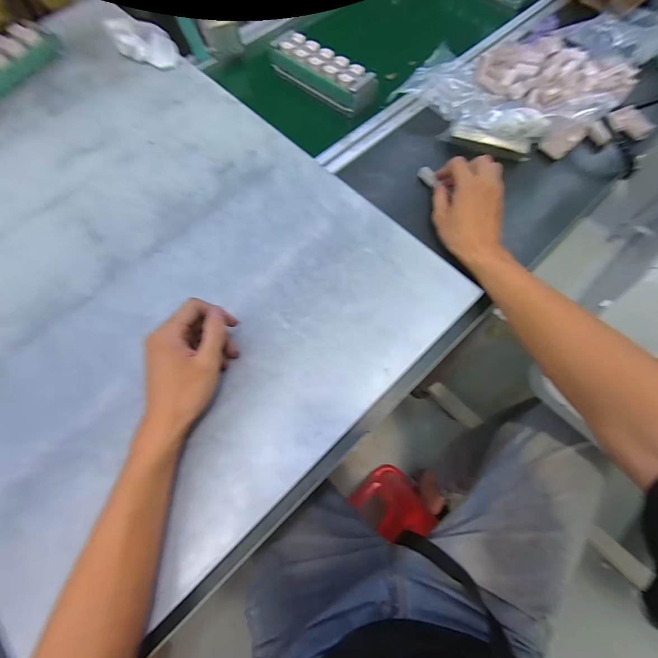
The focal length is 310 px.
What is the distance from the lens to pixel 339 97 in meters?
0.527

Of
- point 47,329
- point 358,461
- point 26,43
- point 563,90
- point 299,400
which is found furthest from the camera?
point 358,461

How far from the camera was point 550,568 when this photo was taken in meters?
0.409

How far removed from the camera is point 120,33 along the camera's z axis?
0.518 meters

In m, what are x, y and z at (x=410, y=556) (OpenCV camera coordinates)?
(0.121, 0.337, 0.465)

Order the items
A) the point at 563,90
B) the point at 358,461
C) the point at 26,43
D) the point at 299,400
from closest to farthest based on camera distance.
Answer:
the point at 299,400 < the point at 563,90 < the point at 26,43 < the point at 358,461

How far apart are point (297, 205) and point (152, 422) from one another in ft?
1.008

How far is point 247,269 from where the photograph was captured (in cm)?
38.6

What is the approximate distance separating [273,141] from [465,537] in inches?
25.37

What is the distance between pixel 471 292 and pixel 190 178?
1.323 feet

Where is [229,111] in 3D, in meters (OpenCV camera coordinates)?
(-0.155, -0.336, 0.486)

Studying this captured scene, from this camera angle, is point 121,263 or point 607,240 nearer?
point 121,263

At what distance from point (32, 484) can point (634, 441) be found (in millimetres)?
532

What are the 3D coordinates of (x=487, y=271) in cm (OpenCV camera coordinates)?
(18.1, -6.6, 35.7)

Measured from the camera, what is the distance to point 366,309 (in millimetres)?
373

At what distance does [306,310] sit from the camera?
1.213ft

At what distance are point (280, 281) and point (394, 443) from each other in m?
0.852

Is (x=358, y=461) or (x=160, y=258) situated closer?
(x=160, y=258)

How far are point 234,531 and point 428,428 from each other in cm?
88.9

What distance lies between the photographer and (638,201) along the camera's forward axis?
506mm

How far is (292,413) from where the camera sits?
12.97 inches

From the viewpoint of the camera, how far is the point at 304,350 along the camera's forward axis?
349 mm

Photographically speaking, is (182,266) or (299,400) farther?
(182,266)
